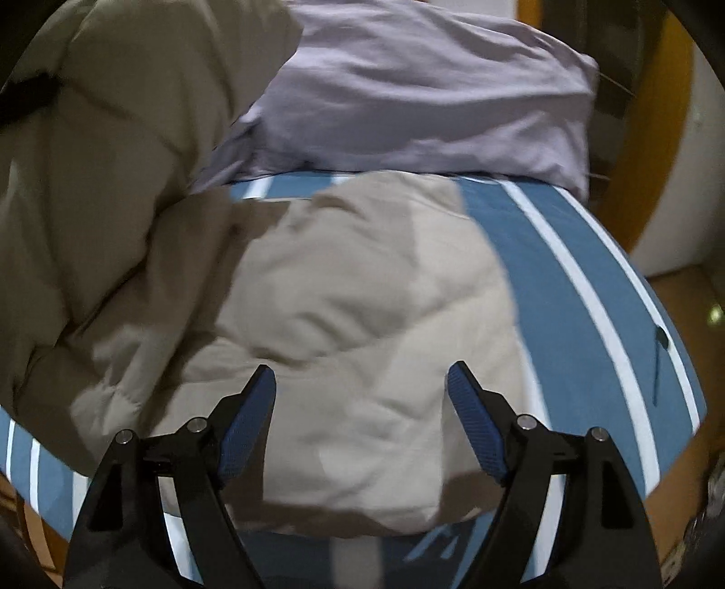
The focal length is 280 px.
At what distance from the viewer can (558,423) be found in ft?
0.515

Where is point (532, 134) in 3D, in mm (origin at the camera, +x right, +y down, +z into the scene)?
(292, -274, 347)

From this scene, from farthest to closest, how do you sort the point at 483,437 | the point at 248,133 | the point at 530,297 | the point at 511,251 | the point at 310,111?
1. the point at 248,133
2. the point at 310,111
3. the point at 511,251
4. the point at 530,297
5. the point at 483,437

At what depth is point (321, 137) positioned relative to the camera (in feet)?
1.157

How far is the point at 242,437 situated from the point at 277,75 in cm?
42.3

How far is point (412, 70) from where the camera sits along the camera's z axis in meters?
0.285

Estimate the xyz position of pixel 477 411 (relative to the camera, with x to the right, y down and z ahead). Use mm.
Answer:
(39, 38, 81)

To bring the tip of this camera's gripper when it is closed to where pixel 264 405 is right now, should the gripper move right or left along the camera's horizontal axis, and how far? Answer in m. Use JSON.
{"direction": "left", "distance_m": 0.038}

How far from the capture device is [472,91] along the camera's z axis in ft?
0.999

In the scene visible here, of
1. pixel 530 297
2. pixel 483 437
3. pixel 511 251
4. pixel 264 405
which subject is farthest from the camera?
pixel 511 251

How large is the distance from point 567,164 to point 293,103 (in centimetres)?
48.5

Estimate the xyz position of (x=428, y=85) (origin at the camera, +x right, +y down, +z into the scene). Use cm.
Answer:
(9.5, -29.4, 30.0)

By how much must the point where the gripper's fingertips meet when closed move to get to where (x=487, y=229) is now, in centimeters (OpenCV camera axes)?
(15.2, -11.6, 17.5)

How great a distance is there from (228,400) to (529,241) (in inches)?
13.40

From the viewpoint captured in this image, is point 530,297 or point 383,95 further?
point 383,95

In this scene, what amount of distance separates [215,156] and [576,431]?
56.6cm

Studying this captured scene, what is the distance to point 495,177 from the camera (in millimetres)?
393

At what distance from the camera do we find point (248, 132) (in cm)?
36.7

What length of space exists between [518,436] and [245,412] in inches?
3.35

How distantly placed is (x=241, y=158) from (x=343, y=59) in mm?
229

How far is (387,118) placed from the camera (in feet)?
1.068

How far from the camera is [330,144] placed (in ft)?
1.182

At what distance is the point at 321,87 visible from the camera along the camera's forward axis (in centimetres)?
29.6

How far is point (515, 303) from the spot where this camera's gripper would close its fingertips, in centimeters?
17.9

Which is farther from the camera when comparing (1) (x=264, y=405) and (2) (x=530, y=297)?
(2) (x=530, y=297)

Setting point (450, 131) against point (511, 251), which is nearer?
point (511, 251)

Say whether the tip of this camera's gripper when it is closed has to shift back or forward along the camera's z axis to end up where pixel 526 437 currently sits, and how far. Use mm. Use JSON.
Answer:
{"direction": "back", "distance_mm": 68}
